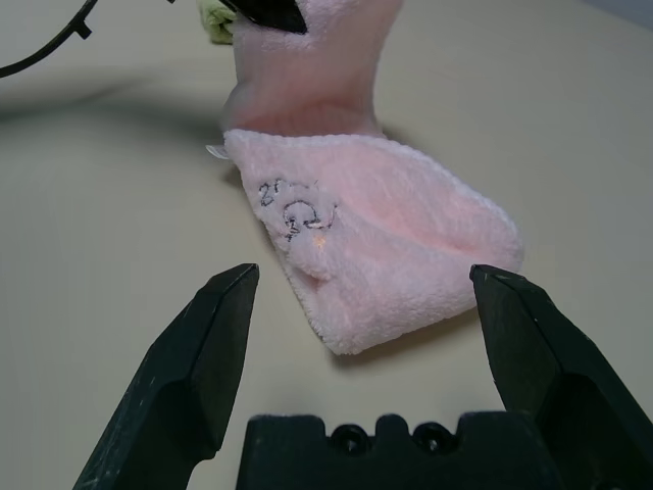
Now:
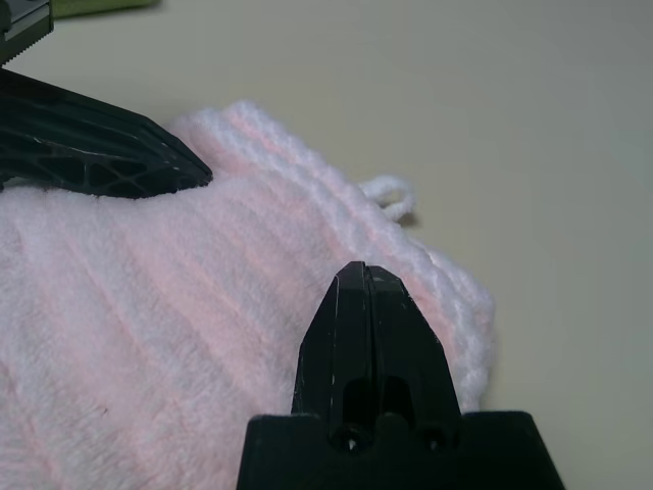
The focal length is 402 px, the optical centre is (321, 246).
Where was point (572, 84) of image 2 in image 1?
[607, 171]
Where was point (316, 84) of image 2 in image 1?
[415, 121]
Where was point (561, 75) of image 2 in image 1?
[602, 163]
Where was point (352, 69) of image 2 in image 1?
[443, 119]
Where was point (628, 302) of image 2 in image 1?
[564, 286]
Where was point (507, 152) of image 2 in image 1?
[529, 194]
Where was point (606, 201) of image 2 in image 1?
[585, 239]
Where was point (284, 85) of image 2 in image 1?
[393, 116]
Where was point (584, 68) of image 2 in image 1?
[624, 164]
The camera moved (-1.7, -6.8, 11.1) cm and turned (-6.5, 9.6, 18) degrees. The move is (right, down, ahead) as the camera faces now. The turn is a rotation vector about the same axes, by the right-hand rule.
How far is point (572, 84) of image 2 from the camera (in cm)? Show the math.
Match in image 1: (607, 171)
Lens distortion: small
With the camera's turn undone = (607, 171) rotated by (6.5, -9.6, -18) degrees = (484, 61)
Disparity in x = 484 − 572 = -88 px
Pixels from centre = 484 − 321 = 163 px
Depth = (focal length × move right − pixels from centre × move ahead) ÷ disparity = (402 × (-1.7) − 163 × 11.1) ÷ (-88) = (-683.4 − 1809.3) ÷ (-88) = -2492.7 ÷ (-88) = 28.3 cm
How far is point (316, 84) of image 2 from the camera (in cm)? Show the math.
Match in image 1: (415, 121)
Lens distortion: small
With the camera's turn undone = (415, 121) rotated by (6.5, -9.6, -18) degrees = (298, 59)
Disparity in y = 59 − 84 = -25 px
Pixels from centre = 59 − 246 = -187 px
Depth = (focal length × move down − pixels from centre × move ahead) ÷ disparity = (402 × (-6.8) − (-187) × 11.1) ÷ (-25) = (-2733.6 − (-2075.7)) ÷ (-25) = -657.9 ÷ (-25) = 26.3 cm
